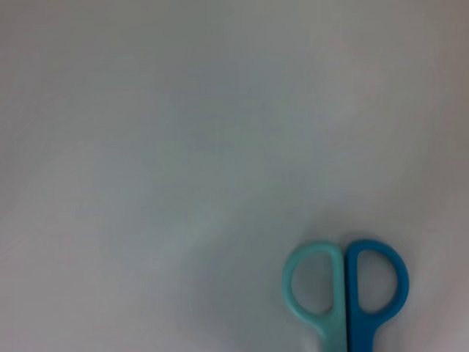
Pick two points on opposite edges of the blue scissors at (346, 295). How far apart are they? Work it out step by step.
Actual size: about 5.1 cm
Edge pixels: (283, 295), (407, 295)
Apparent size = 407 - 283 = 124 px
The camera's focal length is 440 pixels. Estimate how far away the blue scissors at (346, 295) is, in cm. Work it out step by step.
Distance from the camera = focal length * actual size / apparent size = 440 * 5.1 / 124 = 18.1 cm
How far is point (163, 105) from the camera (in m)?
0.20
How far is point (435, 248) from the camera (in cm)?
19.0
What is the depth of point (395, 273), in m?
0.19
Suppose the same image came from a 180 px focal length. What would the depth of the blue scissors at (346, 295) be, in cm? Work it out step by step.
Distance from the camera = focal length * actual size / apparent size = 180 * 5.1 / 124 = 7.4 cm
